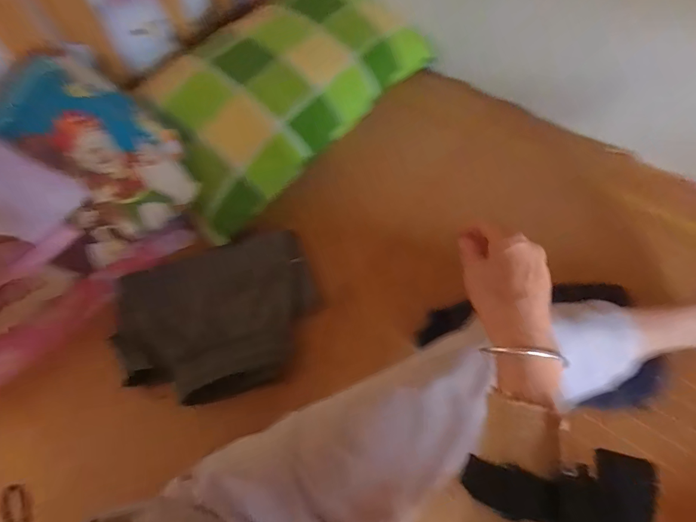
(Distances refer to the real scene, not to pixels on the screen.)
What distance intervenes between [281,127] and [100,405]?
0.55m

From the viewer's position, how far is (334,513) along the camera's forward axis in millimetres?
363

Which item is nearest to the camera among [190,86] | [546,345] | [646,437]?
[546,345]

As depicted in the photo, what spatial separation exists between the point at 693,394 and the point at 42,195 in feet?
3.37

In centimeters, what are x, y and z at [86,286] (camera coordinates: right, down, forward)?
(-41.7, 3.9, 60.6)

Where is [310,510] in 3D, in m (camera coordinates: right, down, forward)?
(-0.035, 0.238, 0.361)

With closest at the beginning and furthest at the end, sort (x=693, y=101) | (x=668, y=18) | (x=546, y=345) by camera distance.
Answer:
(x=546, y=345)
(x=668, y=18)
(x=693, y=101)

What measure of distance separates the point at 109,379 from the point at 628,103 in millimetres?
1393

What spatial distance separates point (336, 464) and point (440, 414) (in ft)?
0.37

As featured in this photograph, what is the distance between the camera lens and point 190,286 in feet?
1.98

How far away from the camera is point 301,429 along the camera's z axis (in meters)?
0.39

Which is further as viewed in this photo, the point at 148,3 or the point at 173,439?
the point at 148,3

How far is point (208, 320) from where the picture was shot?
581mm

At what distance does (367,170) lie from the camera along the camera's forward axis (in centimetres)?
96.3

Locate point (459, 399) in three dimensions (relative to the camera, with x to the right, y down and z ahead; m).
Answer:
(0.108, 0.134, 0.355)

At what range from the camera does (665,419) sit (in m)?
0.54

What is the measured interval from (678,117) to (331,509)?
4.378 feet

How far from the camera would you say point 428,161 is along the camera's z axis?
3.315 ft

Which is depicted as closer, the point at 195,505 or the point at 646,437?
the point at 195,505

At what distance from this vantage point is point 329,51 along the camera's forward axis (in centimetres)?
85.7

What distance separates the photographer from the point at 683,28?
0.84 metres

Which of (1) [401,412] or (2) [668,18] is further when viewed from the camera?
(2) [668,18]

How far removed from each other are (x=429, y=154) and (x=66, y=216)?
2.662 ft
